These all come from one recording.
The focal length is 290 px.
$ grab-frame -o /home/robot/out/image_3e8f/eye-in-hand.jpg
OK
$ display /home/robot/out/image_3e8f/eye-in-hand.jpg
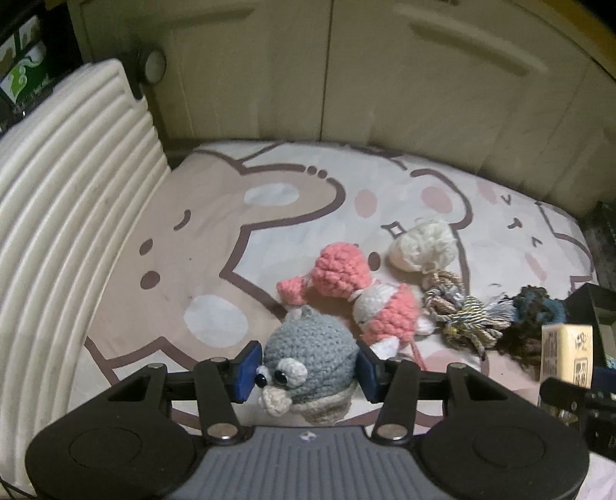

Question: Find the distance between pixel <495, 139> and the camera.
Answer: 316 mm

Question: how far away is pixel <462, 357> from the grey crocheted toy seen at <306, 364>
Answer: 193 mm

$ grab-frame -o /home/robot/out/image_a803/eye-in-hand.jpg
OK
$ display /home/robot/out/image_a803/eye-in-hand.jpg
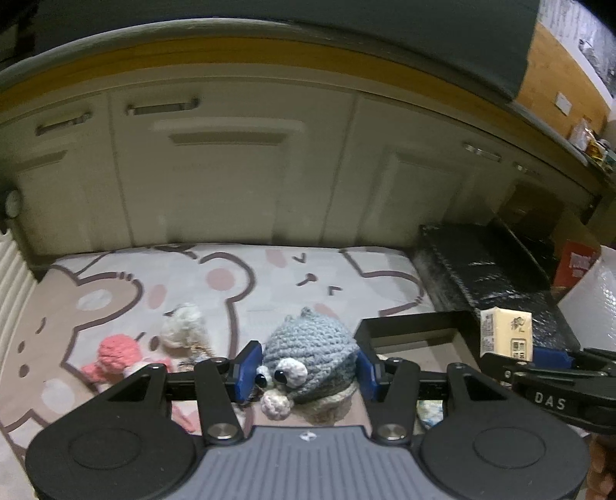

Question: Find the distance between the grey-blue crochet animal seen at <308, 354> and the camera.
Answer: 123 mm

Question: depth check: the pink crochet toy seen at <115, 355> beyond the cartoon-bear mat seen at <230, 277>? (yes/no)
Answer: no

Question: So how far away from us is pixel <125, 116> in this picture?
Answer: 287 mm

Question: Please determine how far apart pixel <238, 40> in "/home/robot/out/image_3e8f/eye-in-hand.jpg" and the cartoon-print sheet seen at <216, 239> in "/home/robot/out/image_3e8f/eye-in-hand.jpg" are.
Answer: 256 mm

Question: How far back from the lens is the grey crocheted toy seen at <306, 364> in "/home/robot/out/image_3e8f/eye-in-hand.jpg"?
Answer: 120 mm

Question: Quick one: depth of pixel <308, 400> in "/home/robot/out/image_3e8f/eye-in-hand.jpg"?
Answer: 122 mm

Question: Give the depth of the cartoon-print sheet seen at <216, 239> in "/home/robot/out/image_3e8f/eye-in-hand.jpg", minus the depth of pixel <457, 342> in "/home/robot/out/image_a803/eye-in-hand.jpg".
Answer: -114 mm

